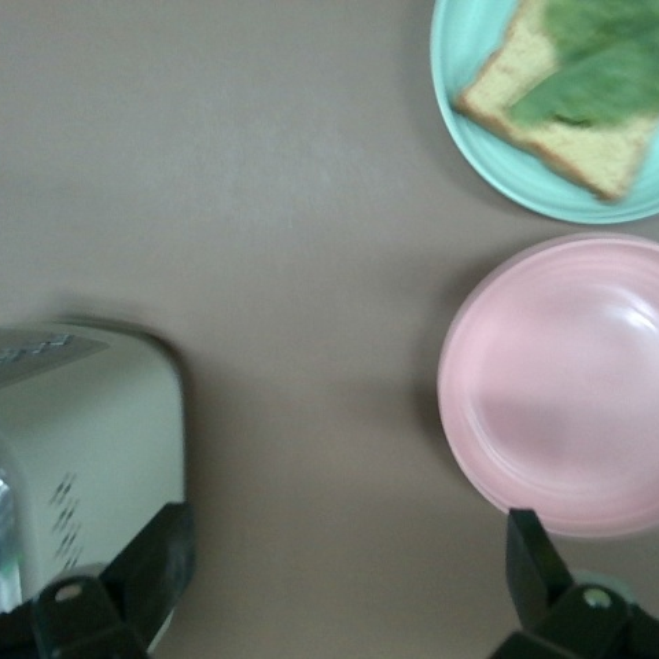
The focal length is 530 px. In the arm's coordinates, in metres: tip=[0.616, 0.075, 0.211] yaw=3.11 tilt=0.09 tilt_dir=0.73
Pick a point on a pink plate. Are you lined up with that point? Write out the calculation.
Pink plate: pixel (600, 385)
Where the gripper would land: (391, 377)
Error right in the picture ≈ 0.143 m
Error up in the picture ≈ -0.005 m
Picture right, in the arm's axes = (cos(yaw), sin(yaw)) = (cos(3.11), sin(3.11)) = (-1.000, 0.032)
Picture up, in the arm's axes = (-sin(yaw), cos(yaw)) = (-0.032, -1.000)
Move = error right × picture right + error up × picture up = 0.143 × (-1.000, 0.032) + (-0.005) × (-0.032, -1.000) = (-0.143, 0.010) m
Goal = tip + move = (0.616, 0.075) + (-0.143, 0.010) = (0.473, 0.085) m
Length of the move = √((-0.143)² + 0.010²) = 0.143 m
Lined up (within 0.02 m)? 0.143 ≥ 0.02, so no
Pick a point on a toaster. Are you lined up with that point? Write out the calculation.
Toaster: pixel (51, 453)
Where the gripper would land: (391, 377)
Error right in the picture ≈ -0.149 m
Error up in the picture ≈ -0.002 m
Picture right, in the arm's axes = (cos(yaw), sin(yaw)) = (cos(3.11), sin(3.11)) = (-1.000, 0.032)
Picture up, in the arm's axes = (-sin(yaw), cos(yaw)) = (-0.032, -1.000)
Move = error right × picture right + error up × picture up = -0.149 × (-1.000, 0.032) + (-0.002) × (-0.032, -1.000) = (0.149, -0.003) m
Goal = tip + move = (0.616, 0.075) + (0.149, -0.003) = (0.765, 0.072) m
Length of the move = √(0.149² + (-0.003)²) = 0.149 m
Lined up (within 0.02 m)? 0.149 ≥ 0.02, so no
